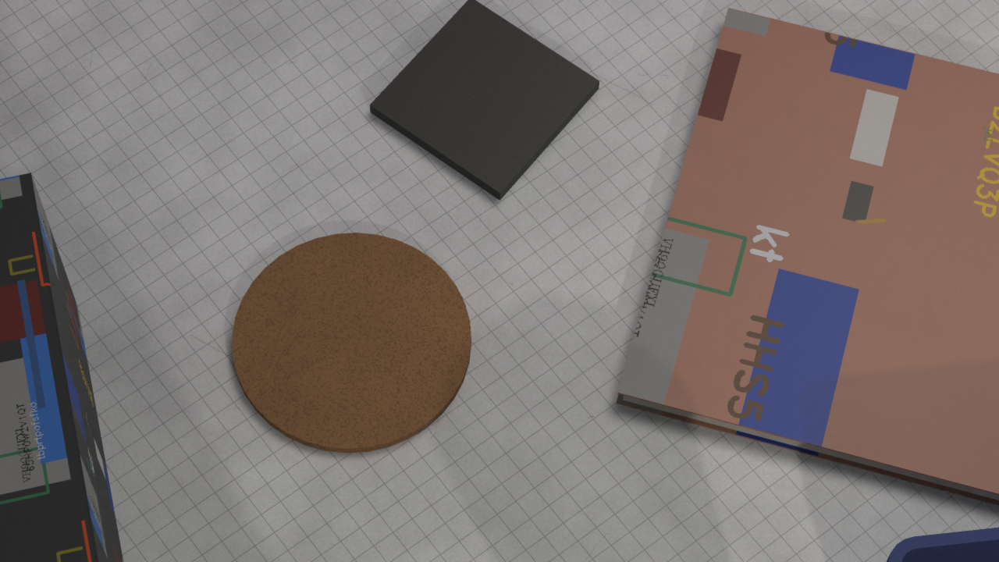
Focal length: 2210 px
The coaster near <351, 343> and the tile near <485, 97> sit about 11 centimetres from each other.
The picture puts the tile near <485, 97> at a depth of 84 centimetres.
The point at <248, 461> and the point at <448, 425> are 7 centimetres apart.
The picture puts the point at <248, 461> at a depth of 77 centimetres.
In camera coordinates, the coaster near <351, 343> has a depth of 79 centimetres.
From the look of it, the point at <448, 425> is 78 centimetres from the camera.
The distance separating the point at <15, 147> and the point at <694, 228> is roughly 26 centimetres.
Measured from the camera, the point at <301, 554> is 76 centimetres away.
